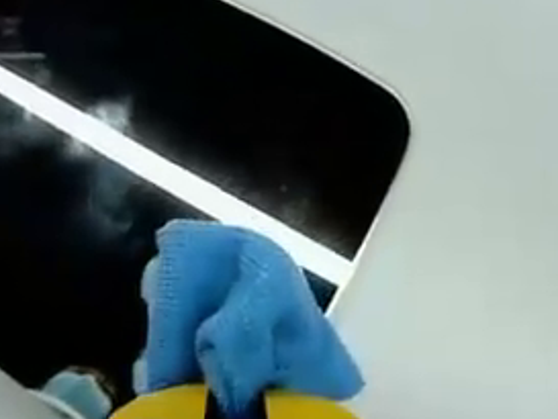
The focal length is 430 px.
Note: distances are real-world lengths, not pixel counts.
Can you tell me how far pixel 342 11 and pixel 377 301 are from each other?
11.5 cm

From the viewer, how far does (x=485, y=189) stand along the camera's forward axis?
16.2 centimetres

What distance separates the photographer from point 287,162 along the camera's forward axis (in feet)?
0.475

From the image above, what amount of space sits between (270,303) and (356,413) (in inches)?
2.64

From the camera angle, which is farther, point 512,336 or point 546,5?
point 546,5

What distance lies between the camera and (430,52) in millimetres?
169

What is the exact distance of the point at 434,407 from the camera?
145 mm

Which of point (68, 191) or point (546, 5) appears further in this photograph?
point (546, 5)

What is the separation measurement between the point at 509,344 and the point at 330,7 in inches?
6.17

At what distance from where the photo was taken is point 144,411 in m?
0.086

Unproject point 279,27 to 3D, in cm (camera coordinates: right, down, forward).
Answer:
(0.1, -6.9, 15.4)

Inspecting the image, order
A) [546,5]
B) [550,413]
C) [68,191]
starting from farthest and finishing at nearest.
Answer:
[546,5] → [550,413] → [68,191]

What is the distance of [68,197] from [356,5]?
138 mm

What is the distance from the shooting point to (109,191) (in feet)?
0.439

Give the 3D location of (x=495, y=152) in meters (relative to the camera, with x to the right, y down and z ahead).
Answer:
(0.093, -0.023, 0.166)

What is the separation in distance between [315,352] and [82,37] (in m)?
0.136

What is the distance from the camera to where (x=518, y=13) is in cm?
18.5

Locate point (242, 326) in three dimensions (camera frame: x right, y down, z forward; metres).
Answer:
(-0.008, 0.028, 0.102)

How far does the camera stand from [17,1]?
14.0cm

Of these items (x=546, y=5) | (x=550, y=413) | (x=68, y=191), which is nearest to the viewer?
(x=68, y=191)

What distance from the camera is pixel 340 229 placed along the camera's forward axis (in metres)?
0.144

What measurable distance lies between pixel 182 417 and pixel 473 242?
0.124 m

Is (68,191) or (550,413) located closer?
(68,191)
